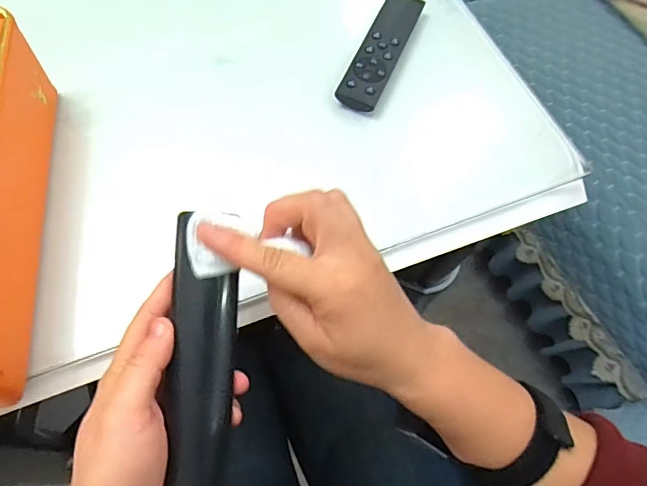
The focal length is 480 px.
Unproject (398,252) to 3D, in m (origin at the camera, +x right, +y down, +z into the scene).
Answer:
(0.064, 0.008, 0.413)

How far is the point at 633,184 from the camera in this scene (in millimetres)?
758

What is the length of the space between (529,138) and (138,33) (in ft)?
1.298

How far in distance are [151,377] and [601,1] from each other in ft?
3.581

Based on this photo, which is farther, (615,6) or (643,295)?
(615,6)

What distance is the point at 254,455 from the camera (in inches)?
19.06

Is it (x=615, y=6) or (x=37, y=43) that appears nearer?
(x=37, y=43)

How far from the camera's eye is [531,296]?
93.8 cm

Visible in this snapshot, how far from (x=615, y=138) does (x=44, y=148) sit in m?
0.827

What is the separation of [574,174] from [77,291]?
418 mm

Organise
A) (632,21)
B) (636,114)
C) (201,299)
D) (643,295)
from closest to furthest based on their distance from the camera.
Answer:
(201,299)
(643,295)
(636,114)
(632,21)

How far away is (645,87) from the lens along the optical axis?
86.4 cm

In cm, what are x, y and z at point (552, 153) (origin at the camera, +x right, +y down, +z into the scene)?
(20.3, -8.0, 43.5)

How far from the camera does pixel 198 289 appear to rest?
0.275 metres

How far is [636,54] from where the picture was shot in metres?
0.910

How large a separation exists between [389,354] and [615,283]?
0.623m

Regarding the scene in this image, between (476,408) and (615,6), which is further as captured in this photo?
(615,6)

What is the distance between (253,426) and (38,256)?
27.4cm

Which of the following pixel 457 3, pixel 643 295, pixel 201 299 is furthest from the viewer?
pixel 643 295

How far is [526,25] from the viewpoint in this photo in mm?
925

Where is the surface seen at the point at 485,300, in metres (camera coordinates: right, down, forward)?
(0.361, 0.129, 1.090)

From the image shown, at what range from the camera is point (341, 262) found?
25.9cm

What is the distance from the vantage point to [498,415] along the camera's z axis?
28.6cm
